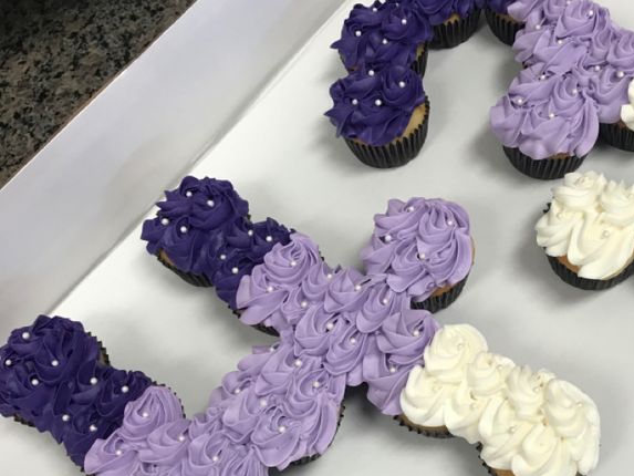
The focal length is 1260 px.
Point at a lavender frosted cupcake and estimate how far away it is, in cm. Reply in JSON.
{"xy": [422, 250], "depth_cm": 76.5}
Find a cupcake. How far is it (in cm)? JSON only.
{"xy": [539, 435], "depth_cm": 70.6}
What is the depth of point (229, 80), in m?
0.88
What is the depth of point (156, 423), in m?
0.74
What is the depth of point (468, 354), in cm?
73.8
